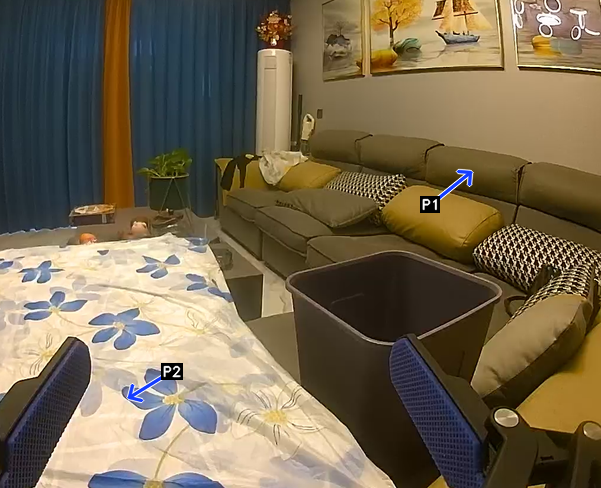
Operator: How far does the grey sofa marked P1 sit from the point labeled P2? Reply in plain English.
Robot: Looks like 1.94 m.
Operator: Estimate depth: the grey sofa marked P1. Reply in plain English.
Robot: Roughly 1.82 m.
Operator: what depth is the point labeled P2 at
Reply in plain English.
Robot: Roughly 0.32 m from the viewpoint.
